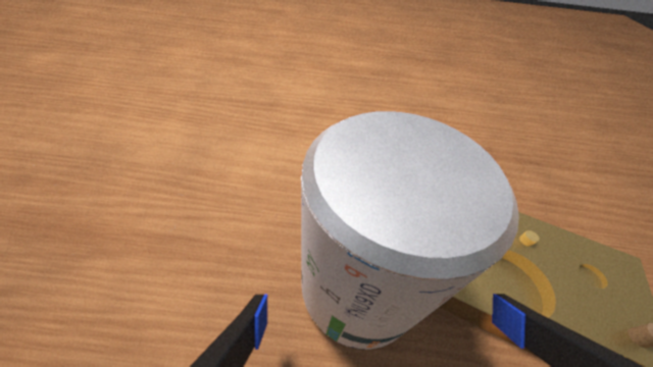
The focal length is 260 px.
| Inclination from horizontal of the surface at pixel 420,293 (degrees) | 90 deg |
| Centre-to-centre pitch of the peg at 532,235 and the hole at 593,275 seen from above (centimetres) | 4 centimetres |
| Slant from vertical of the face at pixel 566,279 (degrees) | 90 deg |
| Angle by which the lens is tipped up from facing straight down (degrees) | 41 deg |
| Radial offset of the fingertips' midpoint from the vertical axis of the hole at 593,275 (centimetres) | 15 centimetres |
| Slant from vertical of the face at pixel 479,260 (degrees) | 45 deg |
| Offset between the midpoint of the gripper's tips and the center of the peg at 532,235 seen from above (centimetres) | 13 centimetres |
